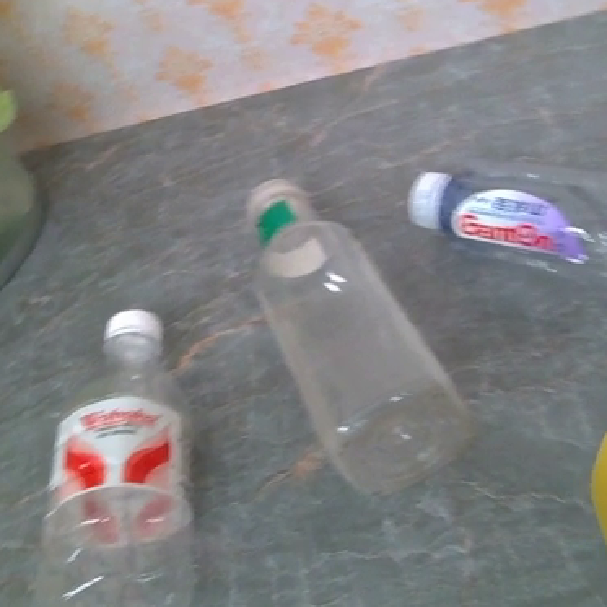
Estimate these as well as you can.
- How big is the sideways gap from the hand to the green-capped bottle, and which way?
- right 3.4 cm
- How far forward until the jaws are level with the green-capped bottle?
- 15.0 cm
